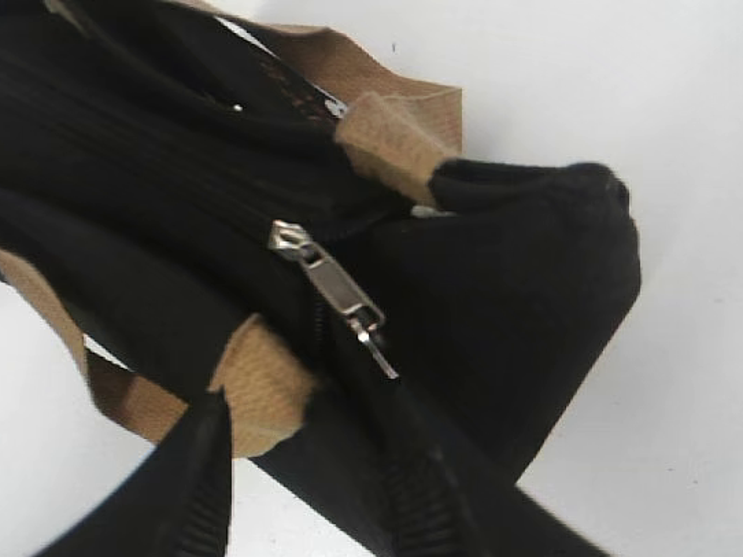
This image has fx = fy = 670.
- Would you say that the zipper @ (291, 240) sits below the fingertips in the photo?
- No.
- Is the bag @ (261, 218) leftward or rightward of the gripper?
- Left.
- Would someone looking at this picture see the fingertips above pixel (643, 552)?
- Yes.
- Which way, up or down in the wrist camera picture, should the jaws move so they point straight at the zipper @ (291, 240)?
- Up.
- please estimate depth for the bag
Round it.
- Approx. 6 inches.
